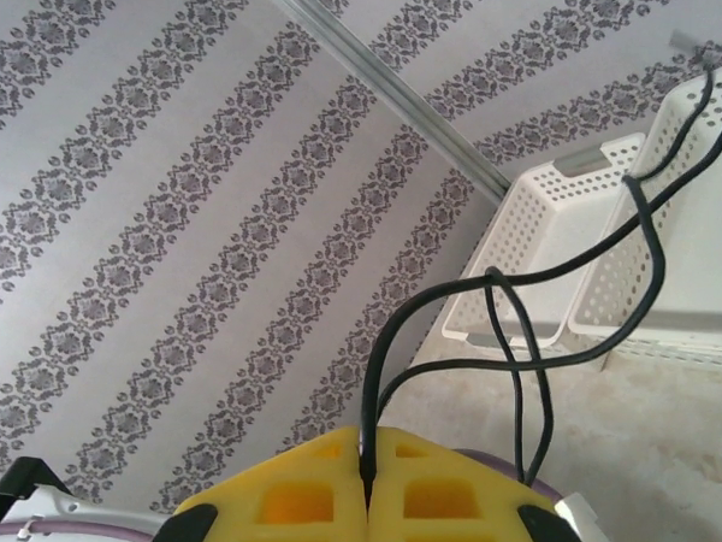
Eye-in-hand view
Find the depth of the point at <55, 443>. 67.8cm
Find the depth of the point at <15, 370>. 65.9cm
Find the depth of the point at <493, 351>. 59.9cm
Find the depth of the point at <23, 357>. 66.3cm
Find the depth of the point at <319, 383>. 83.3cm
